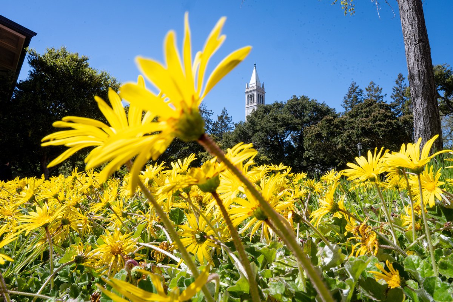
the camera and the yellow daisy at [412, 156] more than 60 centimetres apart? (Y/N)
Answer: N
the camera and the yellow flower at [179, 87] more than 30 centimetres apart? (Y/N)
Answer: N
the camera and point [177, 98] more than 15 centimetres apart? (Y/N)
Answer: N
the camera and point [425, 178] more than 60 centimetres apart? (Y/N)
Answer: N
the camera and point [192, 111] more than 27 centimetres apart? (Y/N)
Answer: N
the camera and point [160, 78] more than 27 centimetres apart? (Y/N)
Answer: N
